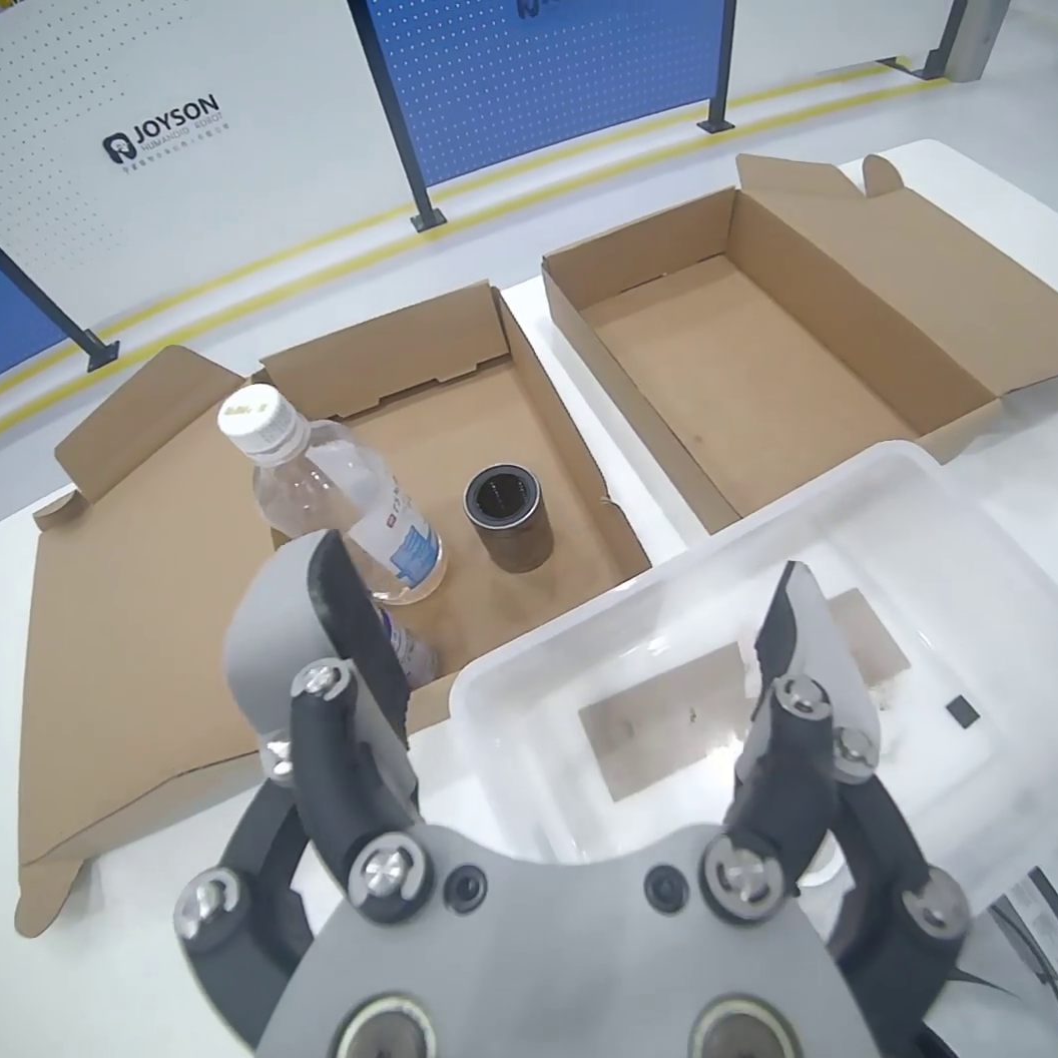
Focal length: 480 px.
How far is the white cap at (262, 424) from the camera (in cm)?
20.3
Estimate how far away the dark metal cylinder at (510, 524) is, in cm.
34.8
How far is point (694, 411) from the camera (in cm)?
41.5
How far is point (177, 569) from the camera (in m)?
0.342
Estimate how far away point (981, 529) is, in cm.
24.7
